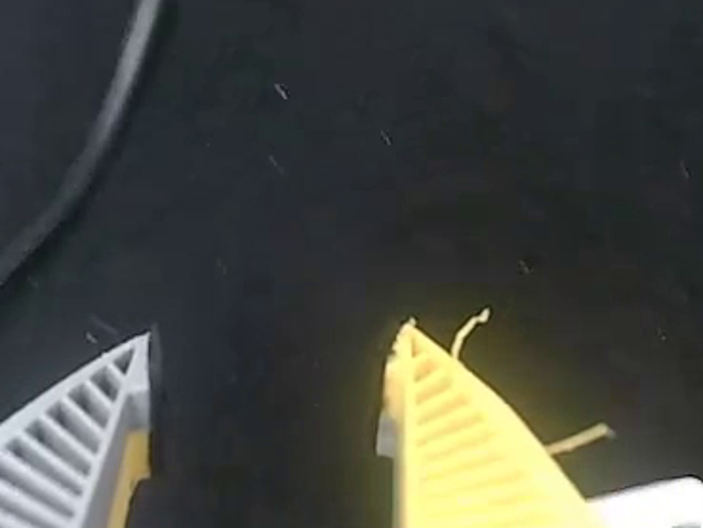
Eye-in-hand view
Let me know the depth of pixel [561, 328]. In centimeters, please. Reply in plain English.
The image puts pixel [561, 328] at a depth of 21.9 centimetres.

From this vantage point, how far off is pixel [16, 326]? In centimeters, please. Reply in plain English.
Seen from the camera, pixel [16, 326] lies at a depth of 18.1 centimetres.

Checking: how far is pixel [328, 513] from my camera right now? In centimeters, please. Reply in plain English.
Pixel [328, 513] appears at a camera distance of 18.5 centimetres.

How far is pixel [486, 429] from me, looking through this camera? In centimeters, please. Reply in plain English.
Pixel [486, 429] sits 10.2 centimetres from the camera.

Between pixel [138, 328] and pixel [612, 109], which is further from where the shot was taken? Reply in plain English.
Between pixel [612, 109] and pixel [138, 328], the one lying at greater depth is pixel [612, 109].

